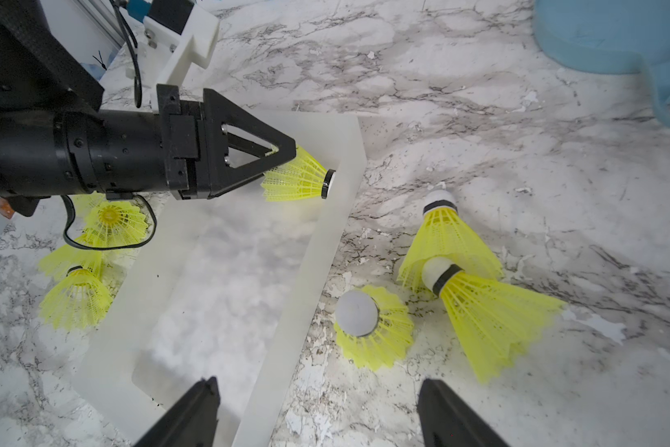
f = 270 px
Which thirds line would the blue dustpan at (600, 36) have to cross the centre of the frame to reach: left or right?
left
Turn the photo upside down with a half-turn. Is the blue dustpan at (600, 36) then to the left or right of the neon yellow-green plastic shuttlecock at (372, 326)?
left
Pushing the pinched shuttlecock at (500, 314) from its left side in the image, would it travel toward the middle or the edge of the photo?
the edge
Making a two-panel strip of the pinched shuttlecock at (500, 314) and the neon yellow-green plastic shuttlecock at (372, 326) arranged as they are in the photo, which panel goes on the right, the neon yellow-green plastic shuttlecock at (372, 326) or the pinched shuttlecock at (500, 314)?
the pinched shuttlecock
